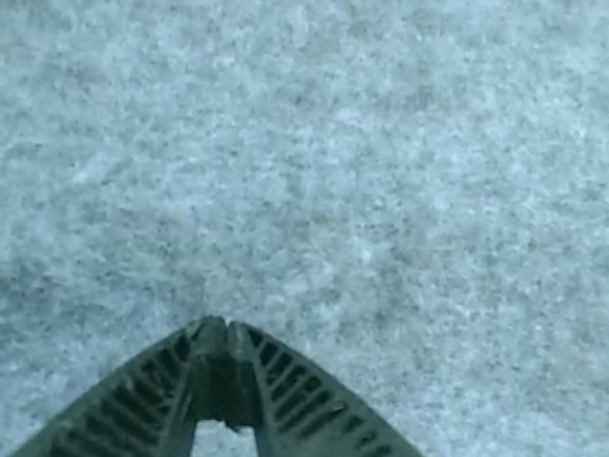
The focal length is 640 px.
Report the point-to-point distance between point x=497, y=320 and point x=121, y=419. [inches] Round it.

4

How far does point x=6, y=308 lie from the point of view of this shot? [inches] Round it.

5

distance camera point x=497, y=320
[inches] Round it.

6

